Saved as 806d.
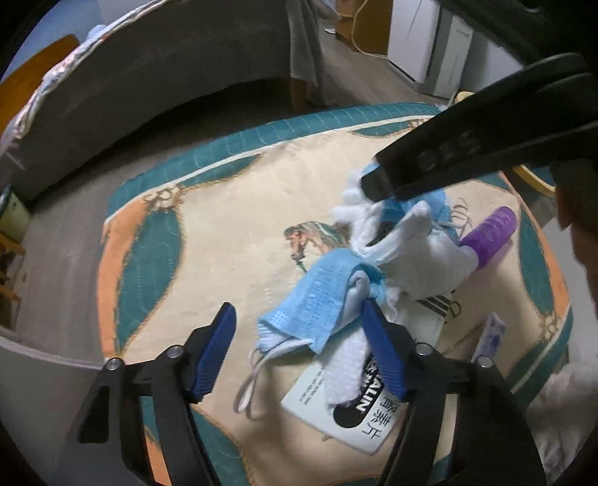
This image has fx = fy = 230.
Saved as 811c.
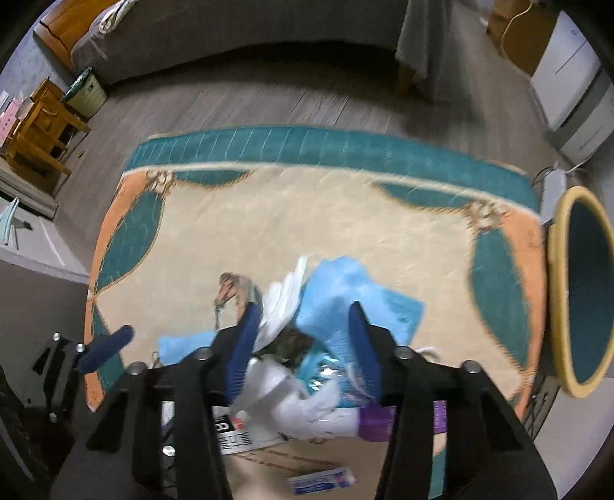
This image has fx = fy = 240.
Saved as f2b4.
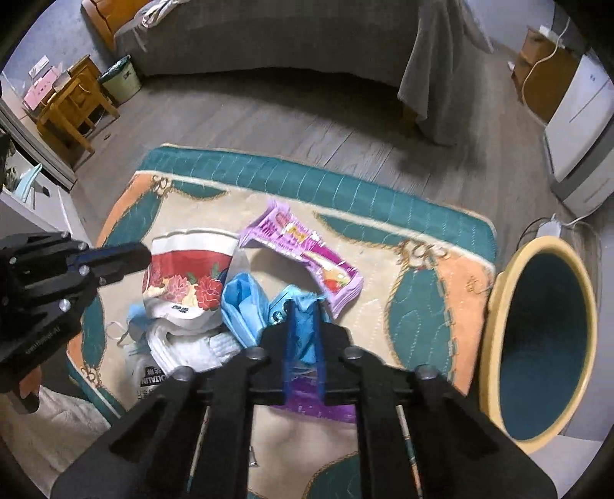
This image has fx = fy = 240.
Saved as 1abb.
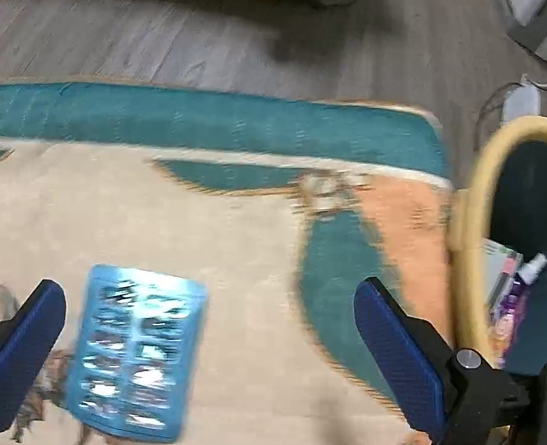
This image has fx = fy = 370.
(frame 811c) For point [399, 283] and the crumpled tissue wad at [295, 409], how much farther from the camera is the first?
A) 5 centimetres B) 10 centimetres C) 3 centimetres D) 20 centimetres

A

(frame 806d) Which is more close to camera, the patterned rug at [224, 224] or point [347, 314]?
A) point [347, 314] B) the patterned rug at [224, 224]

A

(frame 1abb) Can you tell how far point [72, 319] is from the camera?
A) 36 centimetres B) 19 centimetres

B

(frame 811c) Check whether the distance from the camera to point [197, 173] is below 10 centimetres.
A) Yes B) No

B

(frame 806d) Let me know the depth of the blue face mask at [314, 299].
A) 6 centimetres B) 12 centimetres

B

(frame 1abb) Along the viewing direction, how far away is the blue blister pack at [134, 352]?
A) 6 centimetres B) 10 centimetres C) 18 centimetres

C

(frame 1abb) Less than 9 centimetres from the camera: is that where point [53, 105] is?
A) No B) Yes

A

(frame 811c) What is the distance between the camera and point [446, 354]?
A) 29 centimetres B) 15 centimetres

B

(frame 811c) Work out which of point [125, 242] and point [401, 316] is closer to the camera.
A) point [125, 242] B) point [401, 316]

B

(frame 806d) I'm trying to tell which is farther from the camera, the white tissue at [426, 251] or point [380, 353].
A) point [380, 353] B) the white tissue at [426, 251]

B

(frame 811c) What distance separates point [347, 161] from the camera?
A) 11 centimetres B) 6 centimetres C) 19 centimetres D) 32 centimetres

C

